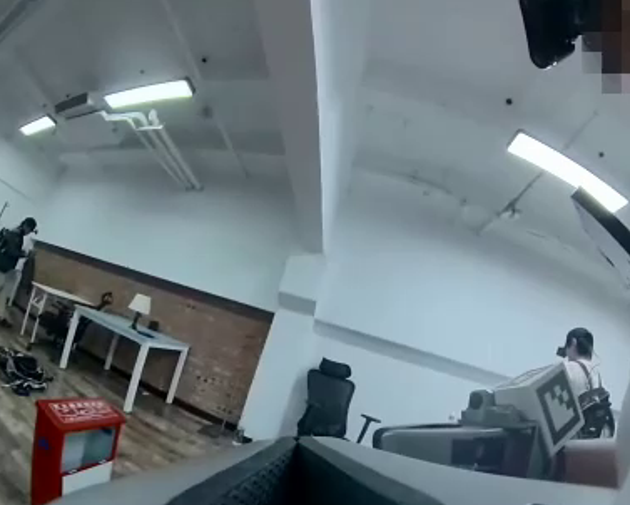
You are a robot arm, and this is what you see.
camera to the surface at (259,333) distance pls
a. 2.66 m b. 4.92 m
Answer: a
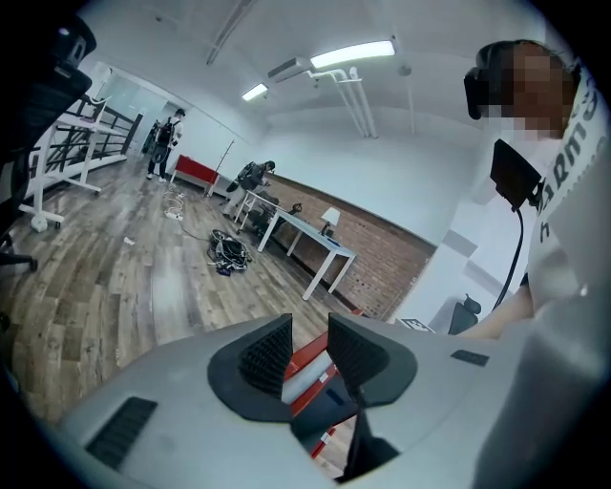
camera to the surface at (424,299) distance pls
a. 0.83 m b. 1.41 m
Answer: b
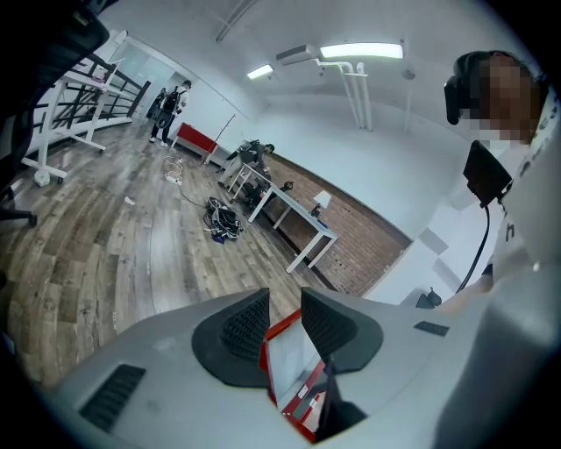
camera to the surface at (298,210) distance pls
a. 1.76 m b. 0.84 m c. 7.58 m d. 3.65 m
Answer: a
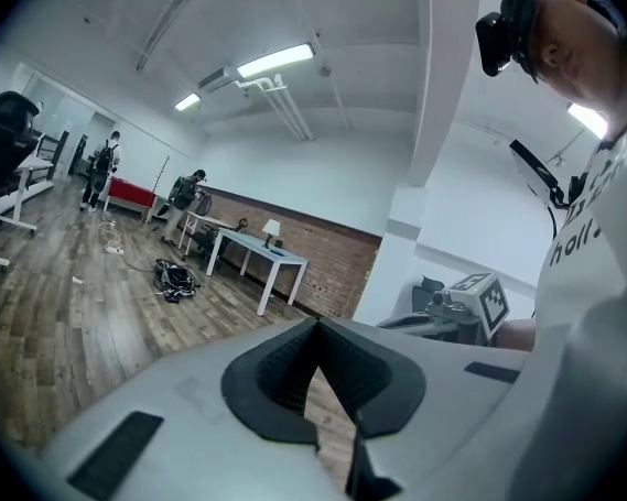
camera to the surface at (271,211) distance pls
a. 28.07 m b. 2.92 m c. 13.21 m d. 6.21 m
Answer: b
